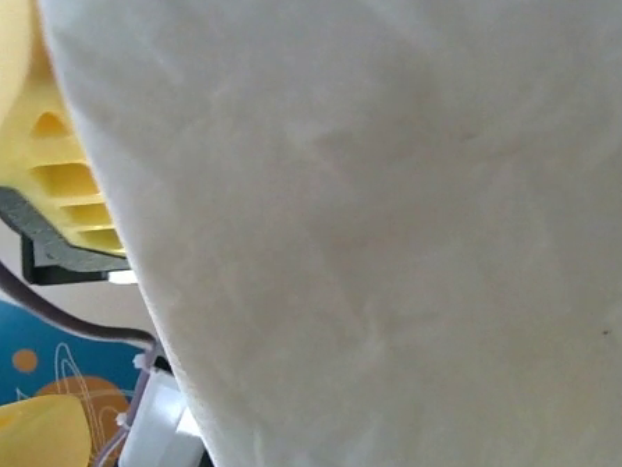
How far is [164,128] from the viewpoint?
0.09 meters

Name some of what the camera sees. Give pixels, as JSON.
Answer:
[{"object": "sheet", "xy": [395, 170]}]

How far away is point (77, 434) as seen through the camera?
95mm

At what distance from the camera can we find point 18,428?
8.1 centimetres

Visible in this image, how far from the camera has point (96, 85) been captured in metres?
0.08

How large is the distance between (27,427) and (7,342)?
2.729ft

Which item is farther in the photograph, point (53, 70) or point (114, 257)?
point (114, 257)

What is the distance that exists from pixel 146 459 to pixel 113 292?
35.3 centimetres

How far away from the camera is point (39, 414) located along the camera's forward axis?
0.09 meters

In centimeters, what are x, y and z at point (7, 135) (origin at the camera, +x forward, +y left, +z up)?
(8.5, 4.5, 1.5)

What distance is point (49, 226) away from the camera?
0.364 feet

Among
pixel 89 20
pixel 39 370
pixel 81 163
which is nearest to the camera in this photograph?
pixel 89 20

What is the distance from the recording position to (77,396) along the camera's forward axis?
2.718 ft

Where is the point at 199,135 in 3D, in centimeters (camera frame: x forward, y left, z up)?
(9.1, 1.8, 1.6)

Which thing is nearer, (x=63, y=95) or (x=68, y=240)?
(x=63, y=95)

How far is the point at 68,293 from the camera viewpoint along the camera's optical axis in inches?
27.81

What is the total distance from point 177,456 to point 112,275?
0.30 m

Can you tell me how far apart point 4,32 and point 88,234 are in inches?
1.78
